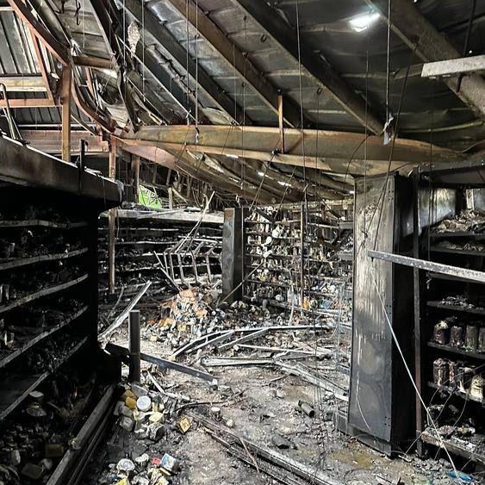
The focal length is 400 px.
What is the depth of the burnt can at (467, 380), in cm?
314.8
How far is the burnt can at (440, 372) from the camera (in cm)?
327.1
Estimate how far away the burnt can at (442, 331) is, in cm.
330.3
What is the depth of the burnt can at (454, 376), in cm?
321.9
